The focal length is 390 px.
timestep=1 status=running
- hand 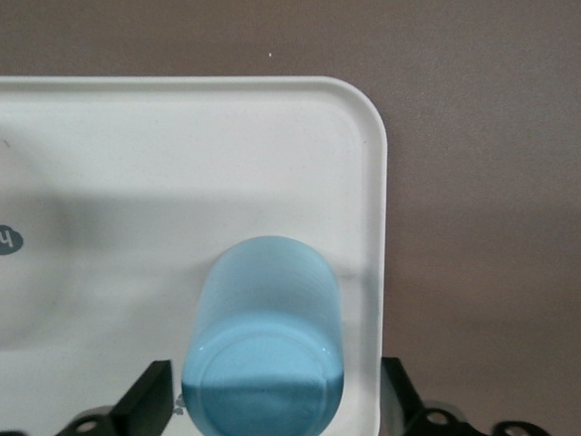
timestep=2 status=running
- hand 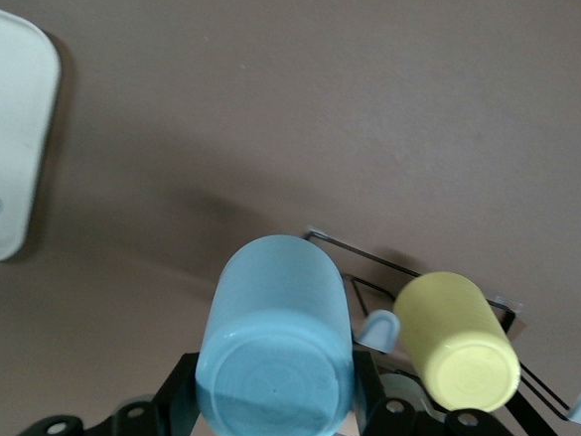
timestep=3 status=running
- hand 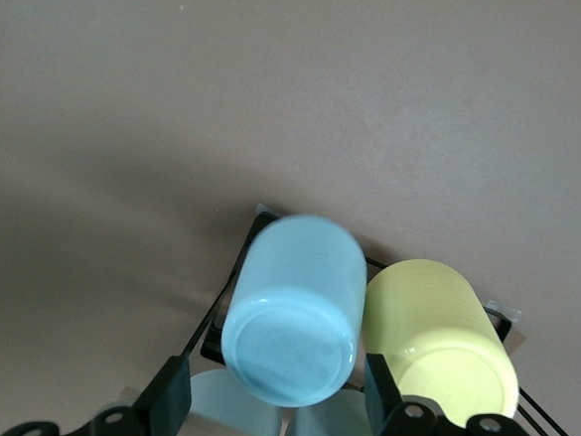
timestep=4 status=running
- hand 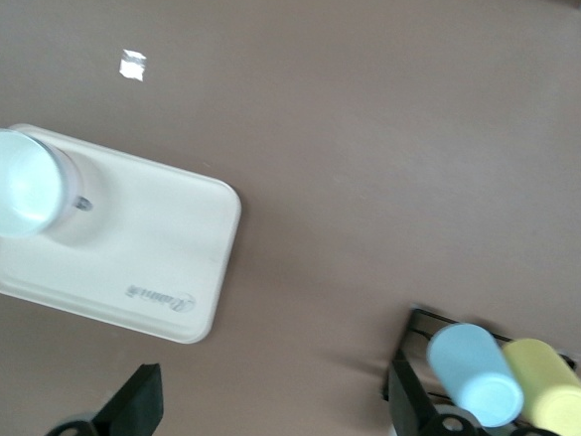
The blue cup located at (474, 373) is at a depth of 35.5 cm.
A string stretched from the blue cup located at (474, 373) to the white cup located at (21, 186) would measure 55.6 cm.
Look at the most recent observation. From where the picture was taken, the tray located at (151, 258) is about 50.3 cm away.
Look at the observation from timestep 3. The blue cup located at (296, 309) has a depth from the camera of 16.1 cm.
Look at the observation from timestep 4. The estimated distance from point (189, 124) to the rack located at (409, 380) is 42.7 cm.
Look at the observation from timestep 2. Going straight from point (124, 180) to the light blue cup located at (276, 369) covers 28.8 cm.
